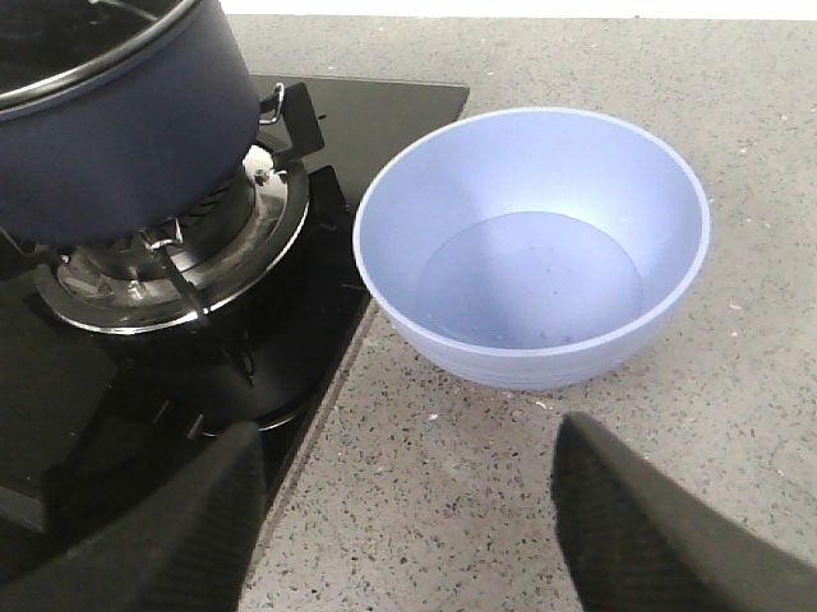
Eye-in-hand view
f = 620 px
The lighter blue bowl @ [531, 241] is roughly 0.14 m across.
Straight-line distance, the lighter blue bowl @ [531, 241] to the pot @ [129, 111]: 0.20 m.
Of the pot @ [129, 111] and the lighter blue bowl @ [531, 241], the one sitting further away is the lighter blue bowl.
